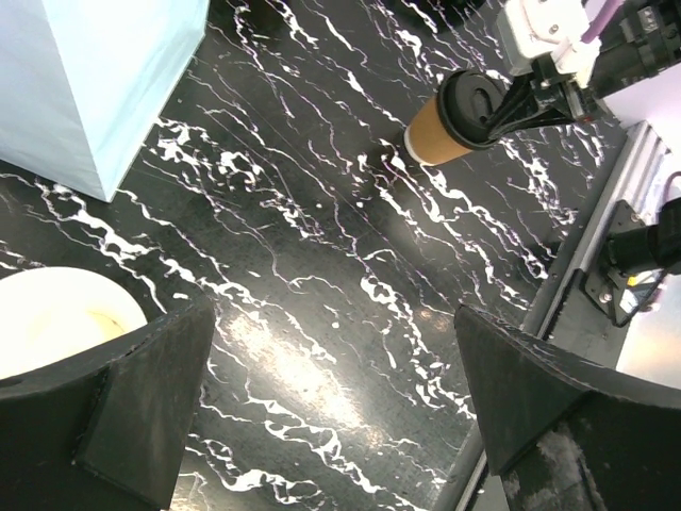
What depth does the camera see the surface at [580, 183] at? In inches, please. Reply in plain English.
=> The z-distance from the camera to the surface at [580, 183] is 25.0 in.
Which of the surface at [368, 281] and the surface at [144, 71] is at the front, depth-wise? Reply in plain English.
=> Out of the surface at [368, 281] and the surface at [144, 71], closest to the camera is the surface at [144, 71].
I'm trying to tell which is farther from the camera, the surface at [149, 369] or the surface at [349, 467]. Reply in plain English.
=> Of the pair the surface at [149, 369] and the surface at [349, 467], the one farther out is the surface at [349, 467].
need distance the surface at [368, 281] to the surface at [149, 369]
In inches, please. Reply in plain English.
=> Measured in 3D, the distance from the surface at [368, 281] to the surface at [149, 369] is 14.0 in.
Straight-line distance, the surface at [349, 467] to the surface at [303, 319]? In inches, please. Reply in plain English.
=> A string stretched from the surface at [349, 467] to the surface at [303, 319] would measure 5.8 in.
